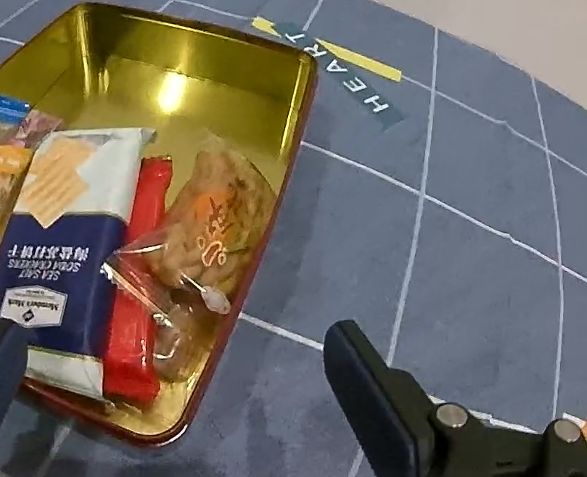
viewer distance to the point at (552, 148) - 0.358 m
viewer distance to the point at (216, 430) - 0.179 m
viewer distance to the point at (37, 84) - 0.241 m
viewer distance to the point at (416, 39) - 0.398 m
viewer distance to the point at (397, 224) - 0.266 m
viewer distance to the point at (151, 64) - 0.287 m
